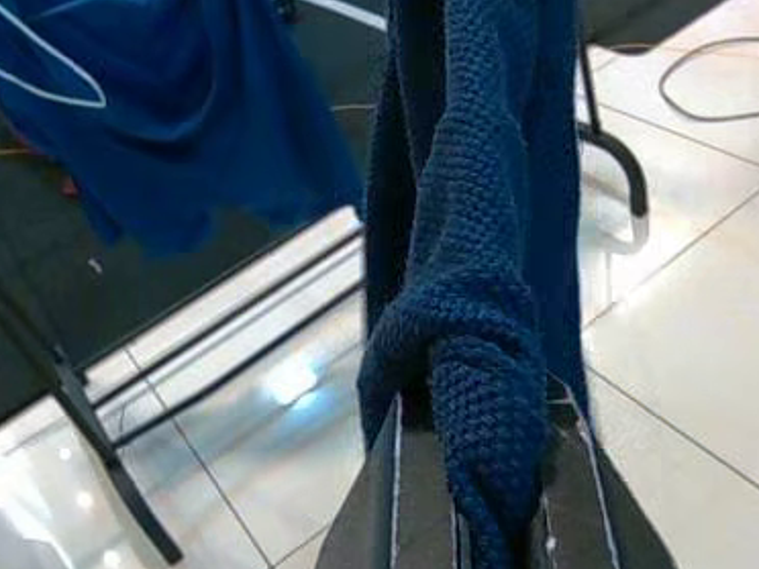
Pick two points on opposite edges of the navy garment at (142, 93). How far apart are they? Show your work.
Actual span ≈ 40.4 cm
Endpoints: (16, 124), (299, 56)
Span in pixels = √((299 - 16)² + (124 - 56)²) = 291 px
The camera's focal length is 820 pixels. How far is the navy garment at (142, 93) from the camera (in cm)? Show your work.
Distance = focal length × actual span / span in pixels = 820 × 40.4 / 291 = 113.8 cm
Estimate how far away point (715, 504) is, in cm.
106.3
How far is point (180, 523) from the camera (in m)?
1.225
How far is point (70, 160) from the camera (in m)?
1.142
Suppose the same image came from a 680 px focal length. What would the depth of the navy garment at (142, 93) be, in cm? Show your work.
Distance = focal length × actual span / span in pixels = 680 × 40.4 / 291 = 94.4 cm
